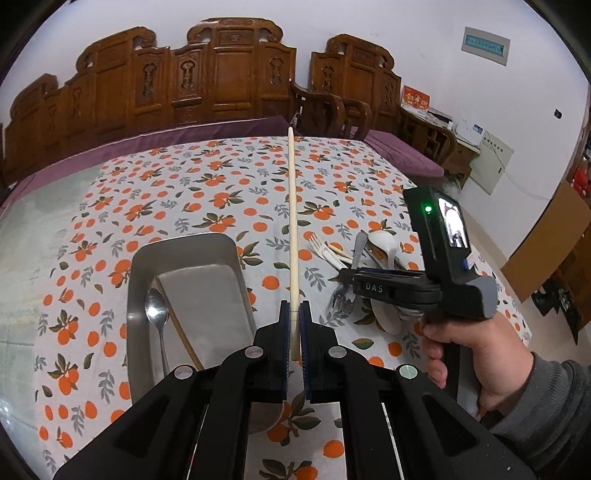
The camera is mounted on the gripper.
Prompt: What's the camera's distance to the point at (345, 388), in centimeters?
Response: about 6 centimeters

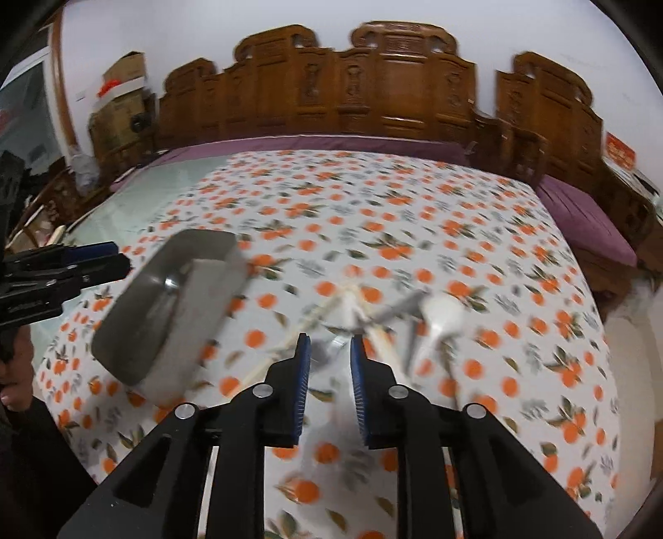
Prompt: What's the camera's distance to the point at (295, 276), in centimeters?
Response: about 31 centimeters

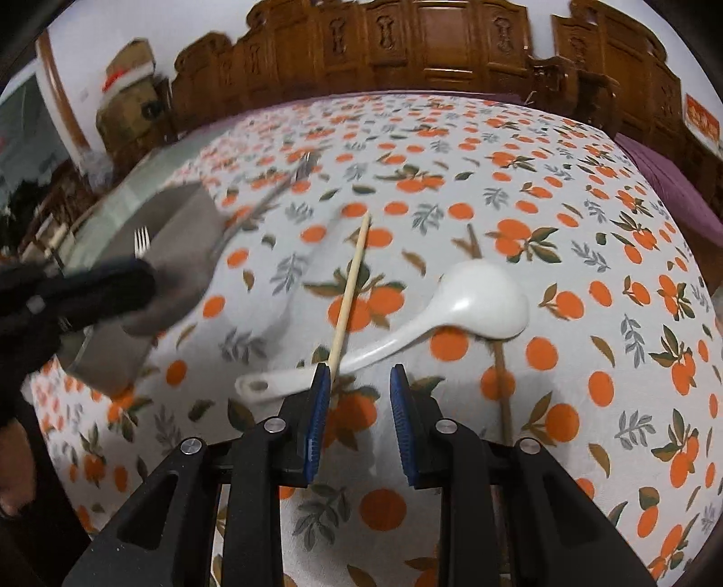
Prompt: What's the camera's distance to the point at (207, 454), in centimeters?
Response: about 6 centimeters

